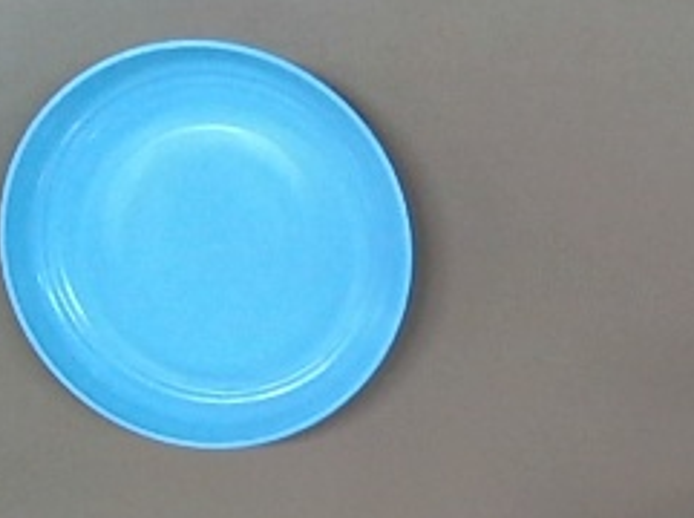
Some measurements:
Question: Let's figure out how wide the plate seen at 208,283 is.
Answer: Around 20.0 centimeters.

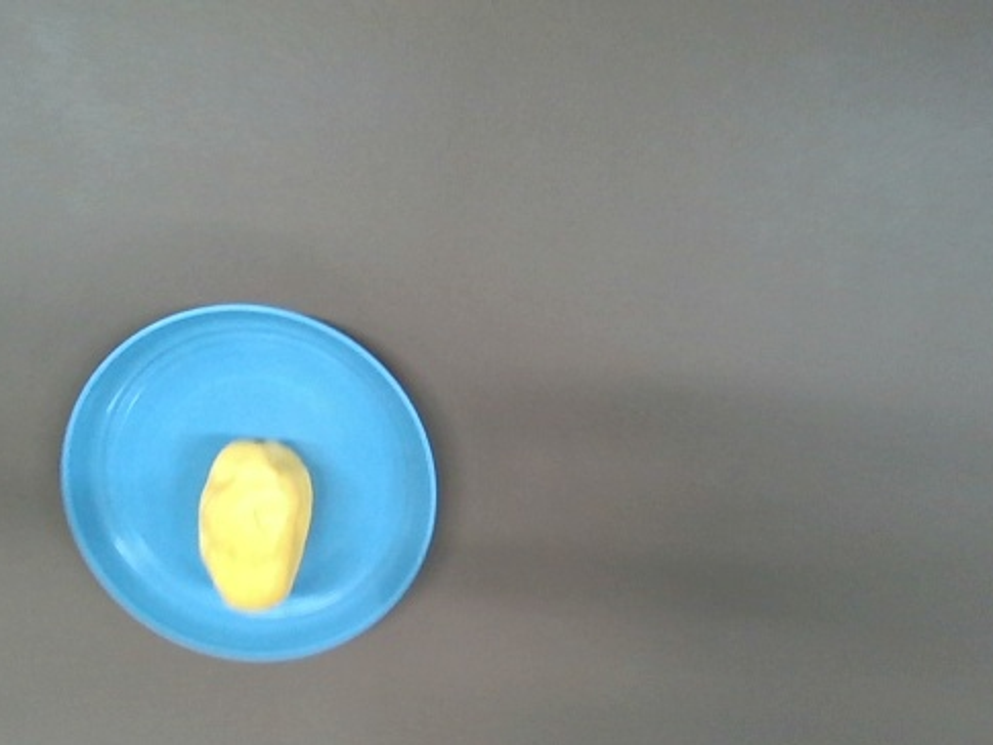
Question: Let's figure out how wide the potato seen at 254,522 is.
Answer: Around 5.5 centimeters.

